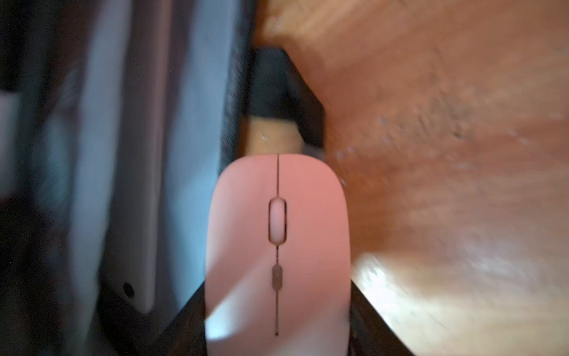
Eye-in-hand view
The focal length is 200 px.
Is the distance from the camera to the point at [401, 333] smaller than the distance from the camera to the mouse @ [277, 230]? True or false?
False
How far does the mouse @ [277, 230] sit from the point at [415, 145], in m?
0.076 m
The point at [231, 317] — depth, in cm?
6.3 cm
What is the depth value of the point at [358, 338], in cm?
6.0 cm
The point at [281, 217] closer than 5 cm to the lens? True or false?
False
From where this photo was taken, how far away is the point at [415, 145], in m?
0.094 m
